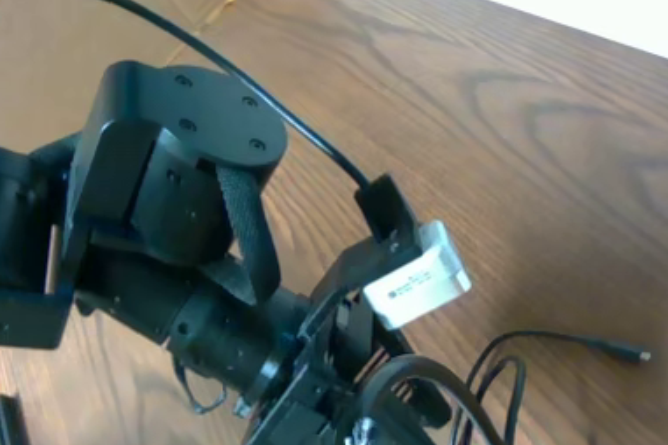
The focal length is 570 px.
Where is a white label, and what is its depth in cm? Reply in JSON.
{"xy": [418, 275], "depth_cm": 23.7}
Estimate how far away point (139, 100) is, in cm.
20.1
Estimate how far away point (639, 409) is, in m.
0.377
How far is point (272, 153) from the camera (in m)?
0.220
